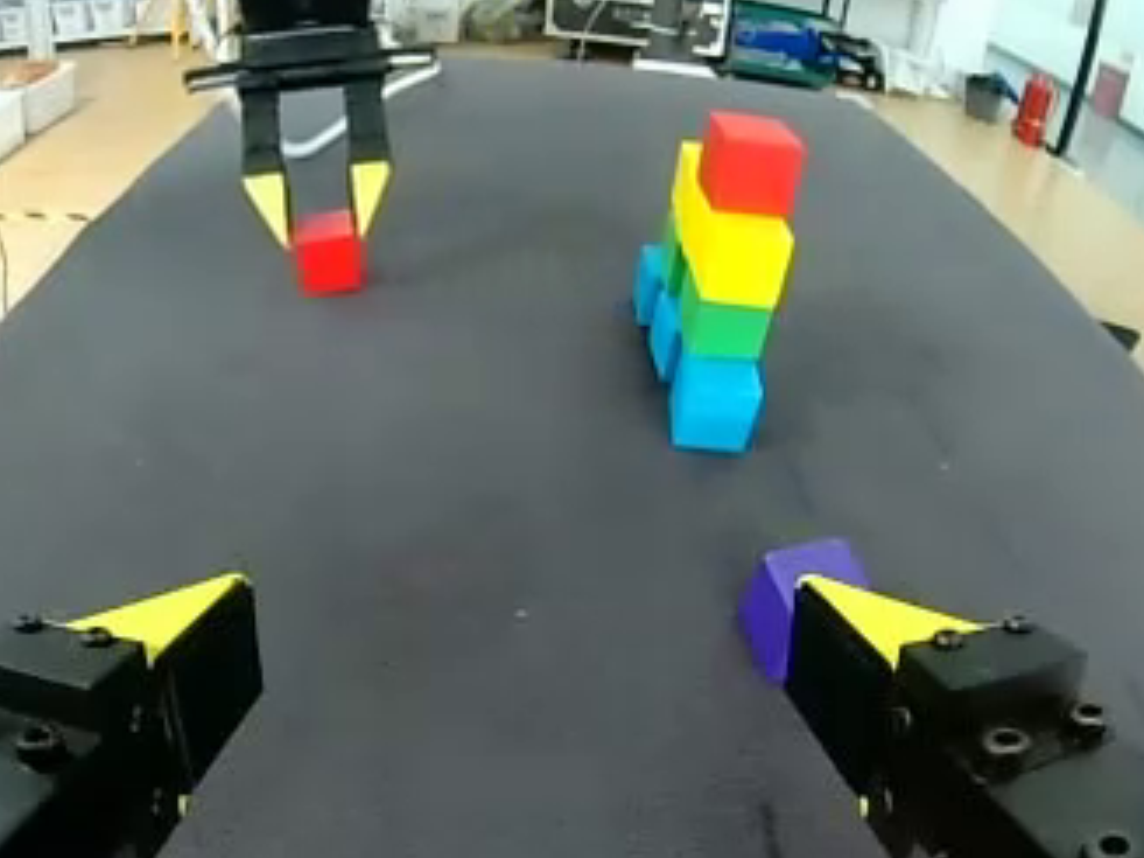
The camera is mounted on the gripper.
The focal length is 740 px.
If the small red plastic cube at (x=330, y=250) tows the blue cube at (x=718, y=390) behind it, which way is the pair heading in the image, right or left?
Left.
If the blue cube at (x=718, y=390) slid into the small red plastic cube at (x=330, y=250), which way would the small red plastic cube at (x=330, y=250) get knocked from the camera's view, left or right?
Left.
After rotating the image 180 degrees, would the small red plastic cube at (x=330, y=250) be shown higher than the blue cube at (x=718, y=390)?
No.
